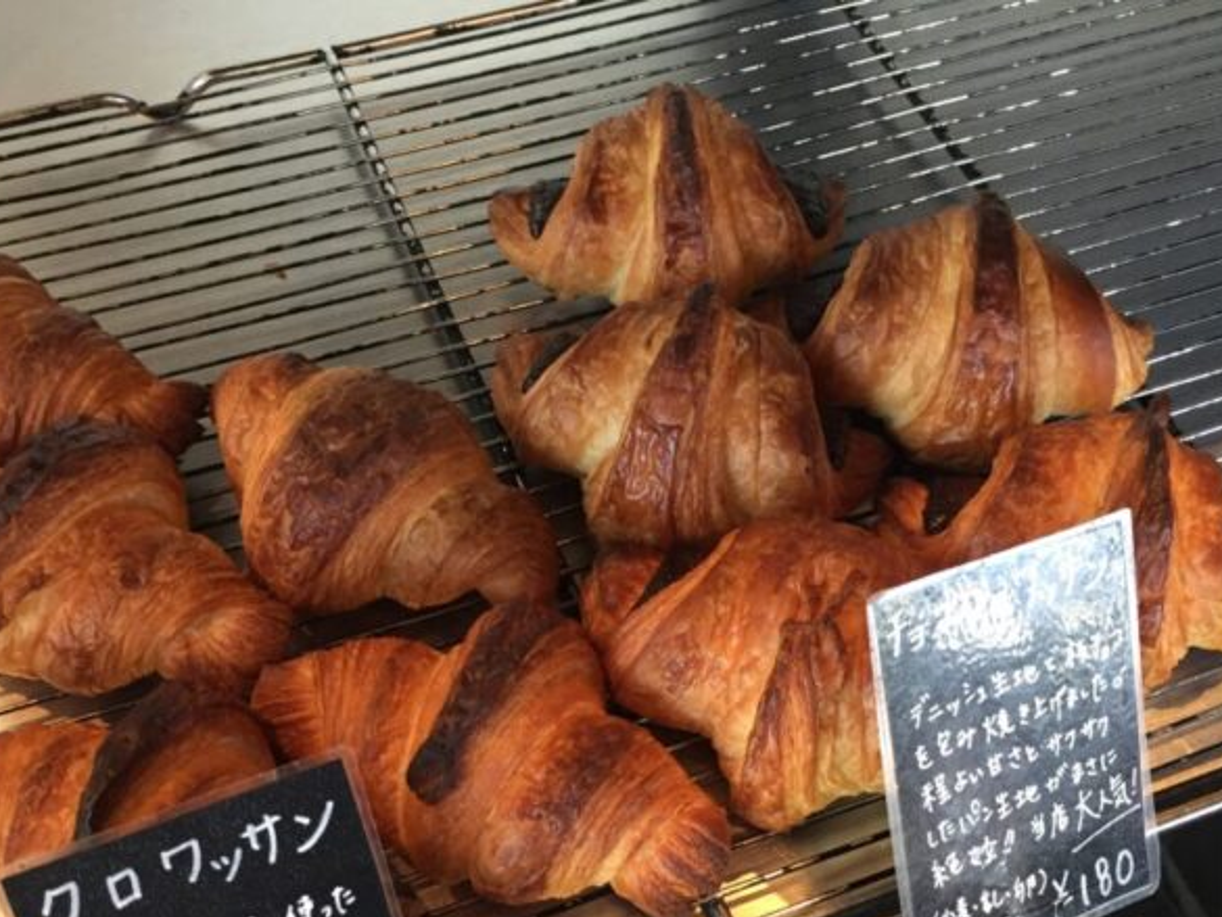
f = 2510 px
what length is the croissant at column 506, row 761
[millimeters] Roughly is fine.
129 mm
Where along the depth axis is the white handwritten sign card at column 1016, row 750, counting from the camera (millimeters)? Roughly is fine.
624 mm
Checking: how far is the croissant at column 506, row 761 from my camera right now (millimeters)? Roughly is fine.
648 mm
